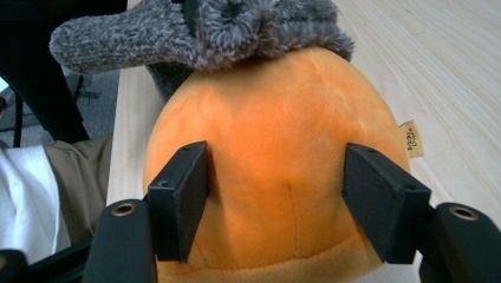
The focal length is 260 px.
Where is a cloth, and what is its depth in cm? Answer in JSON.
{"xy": [177, 28], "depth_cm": 10.9}
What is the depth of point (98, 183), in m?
0.279
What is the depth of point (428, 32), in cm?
28.6
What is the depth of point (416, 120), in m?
0.212
